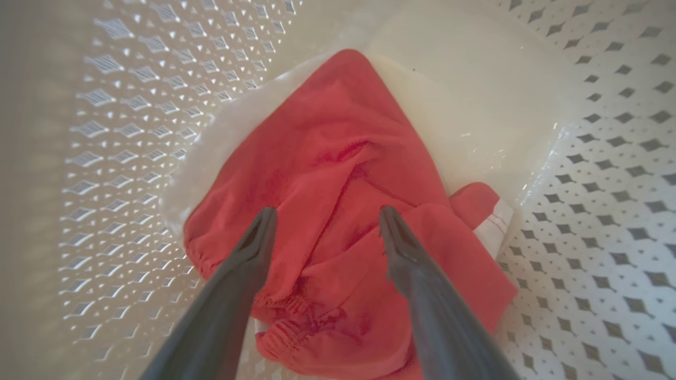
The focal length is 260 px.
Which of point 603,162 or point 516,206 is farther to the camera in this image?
point 516,206

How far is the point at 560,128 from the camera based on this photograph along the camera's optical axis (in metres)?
0.137

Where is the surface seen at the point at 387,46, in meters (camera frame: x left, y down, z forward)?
(-0.033, -0.085, 0.160)

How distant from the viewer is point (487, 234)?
0.154m

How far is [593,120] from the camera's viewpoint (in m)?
0.117

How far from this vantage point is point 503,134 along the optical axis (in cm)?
15.9

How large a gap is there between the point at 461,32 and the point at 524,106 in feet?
0.188

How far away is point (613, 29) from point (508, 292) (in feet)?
0.401

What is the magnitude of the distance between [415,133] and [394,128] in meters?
0.015

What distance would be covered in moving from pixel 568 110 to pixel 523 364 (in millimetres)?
130

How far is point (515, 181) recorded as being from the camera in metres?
0.162

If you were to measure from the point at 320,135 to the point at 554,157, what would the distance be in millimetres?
138

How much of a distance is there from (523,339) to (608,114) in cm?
11.5

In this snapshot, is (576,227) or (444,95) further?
(444,95)

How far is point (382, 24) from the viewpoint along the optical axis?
0.503ft

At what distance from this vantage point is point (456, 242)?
13.7 cm

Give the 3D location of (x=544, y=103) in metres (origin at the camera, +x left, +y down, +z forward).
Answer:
(-0.114, -0.043, 0.136)

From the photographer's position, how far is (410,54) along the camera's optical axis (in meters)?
0.158

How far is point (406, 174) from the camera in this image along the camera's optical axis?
0.154 meters

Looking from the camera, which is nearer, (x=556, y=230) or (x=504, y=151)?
(x=556, y=230)

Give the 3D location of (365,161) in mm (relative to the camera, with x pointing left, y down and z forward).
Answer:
(-18, -12, 157)
